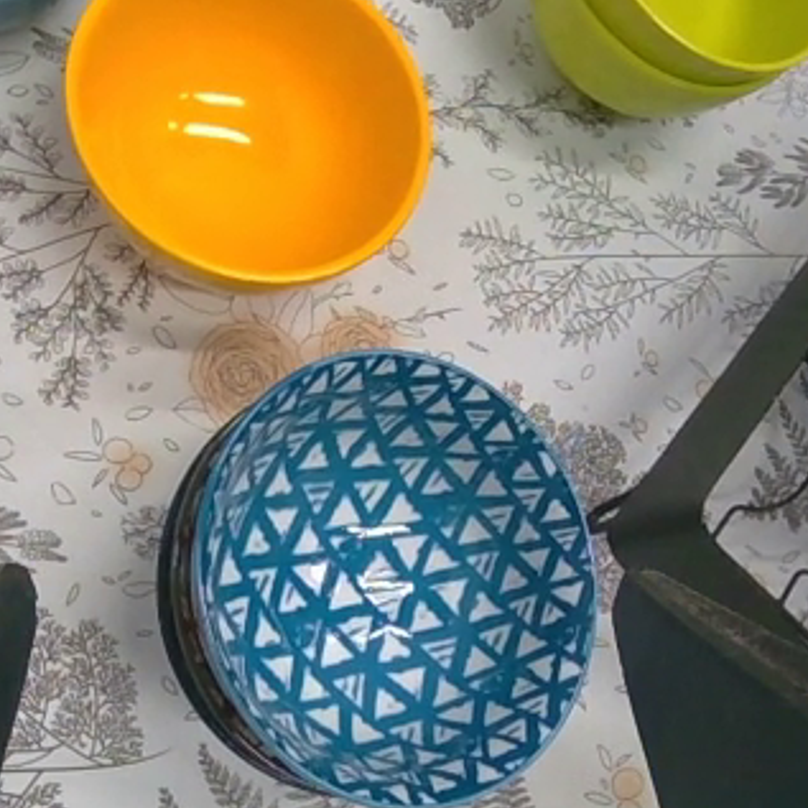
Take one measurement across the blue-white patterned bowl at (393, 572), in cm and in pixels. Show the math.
True size ≈ 11.5 cm
Opposite edges: (393, 353), (393, 806)
Apparent size = 806 - 353 = 453 px
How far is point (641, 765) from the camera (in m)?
0.359
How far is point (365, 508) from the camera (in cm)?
30.2
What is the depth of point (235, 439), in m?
0.239
